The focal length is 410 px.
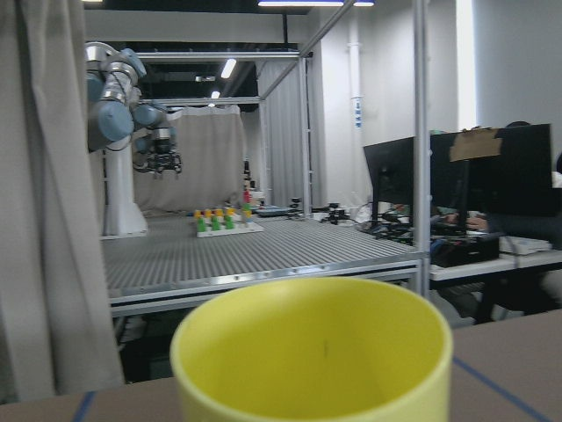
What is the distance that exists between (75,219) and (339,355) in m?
0.90

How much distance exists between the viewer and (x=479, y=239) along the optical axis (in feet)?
4.31

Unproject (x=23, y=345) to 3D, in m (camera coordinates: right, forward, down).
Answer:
(-0.532, 0.838, 0.271)

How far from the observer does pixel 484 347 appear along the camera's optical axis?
490mm

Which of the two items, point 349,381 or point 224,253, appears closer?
point 349,381

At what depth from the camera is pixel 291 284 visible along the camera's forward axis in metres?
0.14

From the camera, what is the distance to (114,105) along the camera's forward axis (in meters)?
1.27

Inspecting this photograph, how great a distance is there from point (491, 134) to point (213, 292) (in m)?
1.12

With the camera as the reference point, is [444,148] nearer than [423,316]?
No

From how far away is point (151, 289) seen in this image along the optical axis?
1.03m

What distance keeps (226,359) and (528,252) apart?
1.49 metres

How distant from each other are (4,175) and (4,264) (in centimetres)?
18.4

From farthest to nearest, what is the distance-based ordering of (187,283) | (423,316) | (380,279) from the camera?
(380,279), (187,283), (423,316)

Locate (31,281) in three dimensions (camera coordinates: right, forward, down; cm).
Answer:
(-52.4, 85.3, 14.3)

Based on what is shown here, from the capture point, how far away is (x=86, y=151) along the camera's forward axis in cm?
93.2

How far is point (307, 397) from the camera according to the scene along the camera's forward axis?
0.446 feet

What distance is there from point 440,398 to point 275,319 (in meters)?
0.06

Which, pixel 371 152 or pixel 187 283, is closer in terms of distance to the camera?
pixel 187 283

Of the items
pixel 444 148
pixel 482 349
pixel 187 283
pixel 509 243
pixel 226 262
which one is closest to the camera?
pixel 482 349

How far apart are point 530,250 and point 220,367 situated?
59.41 inches

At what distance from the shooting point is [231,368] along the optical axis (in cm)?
12.5

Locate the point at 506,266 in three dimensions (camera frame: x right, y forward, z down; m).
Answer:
(0.706, 1.280, 0.168)

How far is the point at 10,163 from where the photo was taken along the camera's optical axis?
851 mm
